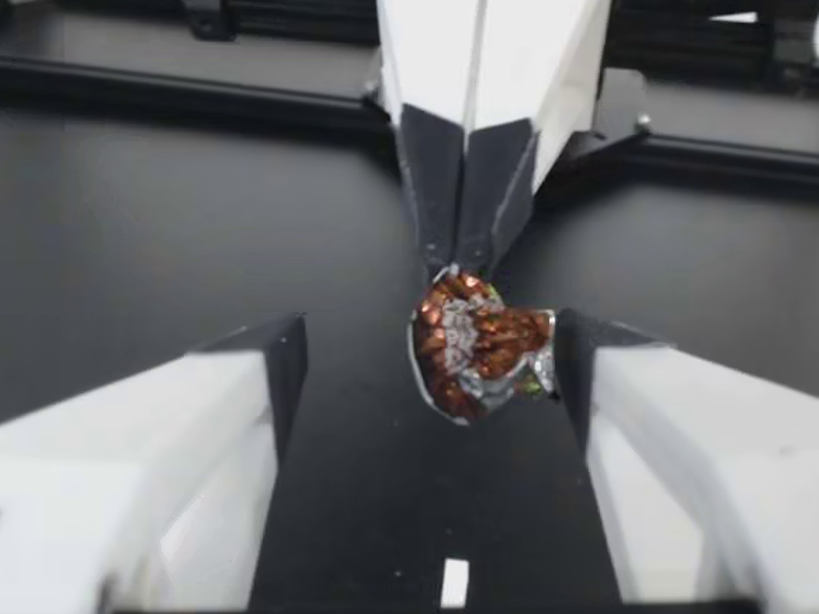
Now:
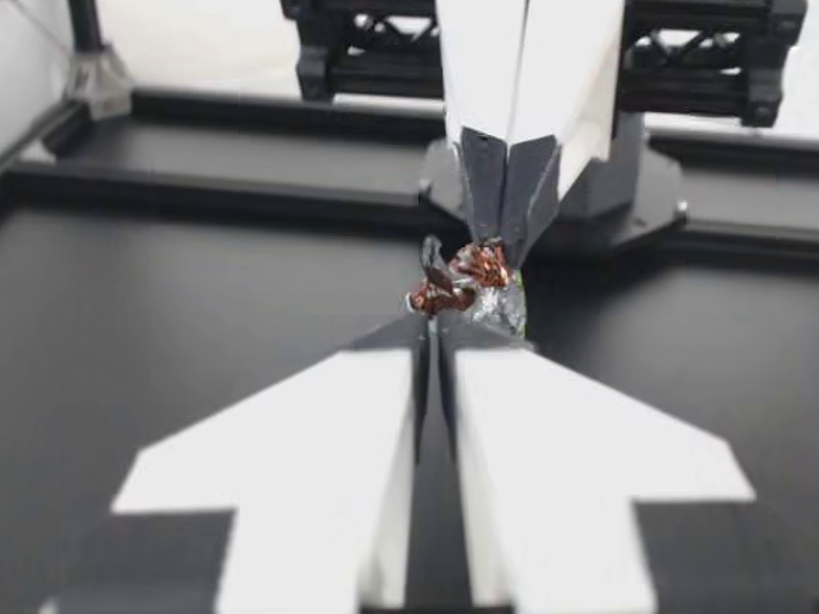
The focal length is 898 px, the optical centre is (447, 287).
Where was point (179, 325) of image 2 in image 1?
[100, 233]
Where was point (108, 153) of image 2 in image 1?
[29, 42]
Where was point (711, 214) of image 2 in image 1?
[677, 128]
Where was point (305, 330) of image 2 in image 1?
[239, 242]
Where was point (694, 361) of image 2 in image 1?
[651, 284]
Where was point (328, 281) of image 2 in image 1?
[265, 189]
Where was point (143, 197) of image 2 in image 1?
[65, 91]
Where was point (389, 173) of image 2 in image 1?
[336, 73]
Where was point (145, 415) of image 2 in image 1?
[60, 331]
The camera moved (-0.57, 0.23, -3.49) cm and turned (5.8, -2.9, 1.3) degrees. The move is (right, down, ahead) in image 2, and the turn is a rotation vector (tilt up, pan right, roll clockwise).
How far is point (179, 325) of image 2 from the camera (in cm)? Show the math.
Match in image 1: (100, 233)
Lens distortion: small
Without the rotation = (100, 233) rotated by (-5.8, 2.9, -1.3) degrees = (151, 331)
Disparity in x = 151 − 179 = -28 px
Pixels from centre = 151 − 447 = -296 px
Depth = (focal length × move right − pixels from centre × move ahead) ÷ disparity = (898 × (-0.57) − (-296) × (-3.49)) ÷ (-28) = (-511.86 − 1033.04) ÷ (-28) = -1544.9 ÷ (-28) = 55.2 cm
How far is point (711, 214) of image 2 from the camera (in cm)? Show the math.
Match in image 1: (677, 128)
Lens distortion: small
Without the rotation = (677, 128) rotated by (-5.8, 2.9, -1.3) degrees = (720, 213)
Disparity in x = 720 − 711 = 9 px, too small to triangulate
Estimated depth ≈ 68.7 cm
